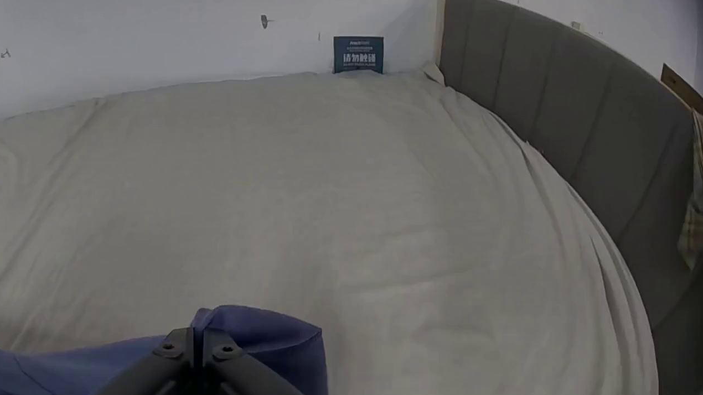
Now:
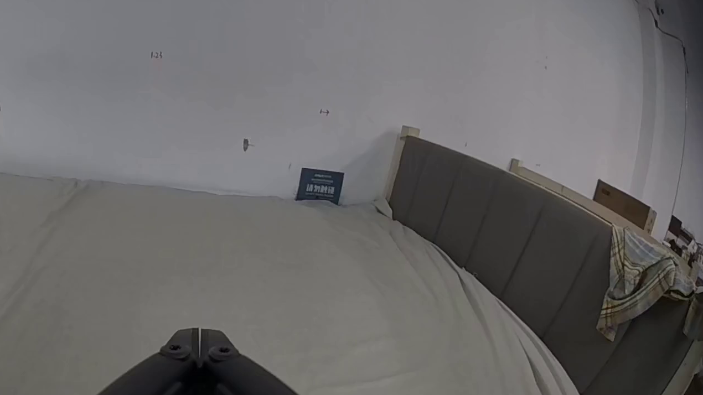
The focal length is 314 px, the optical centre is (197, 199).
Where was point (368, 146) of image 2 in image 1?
[405, 5]
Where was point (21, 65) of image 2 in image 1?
[15, 8]
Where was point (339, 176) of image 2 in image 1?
[379, 42]
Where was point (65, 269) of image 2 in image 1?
[79, 189]
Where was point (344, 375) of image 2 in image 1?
[374, 276]
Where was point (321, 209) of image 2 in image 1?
[362, 81]
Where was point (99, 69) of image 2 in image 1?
out of view
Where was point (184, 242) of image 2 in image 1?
[202, 136]
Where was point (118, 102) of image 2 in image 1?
[119, 10]
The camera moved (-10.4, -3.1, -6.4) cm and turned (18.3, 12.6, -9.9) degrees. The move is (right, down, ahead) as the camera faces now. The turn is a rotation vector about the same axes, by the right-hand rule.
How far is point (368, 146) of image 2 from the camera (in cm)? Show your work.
Match in image 1: (405, 5)
Lens distortion: too large to triangulate
Estimated depth: about 109.3 cm
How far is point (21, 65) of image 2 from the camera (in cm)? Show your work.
Match in image 1: (15, 8)
Lens distortion: too large to triangulate
Estimated depth: about 100.2 cm
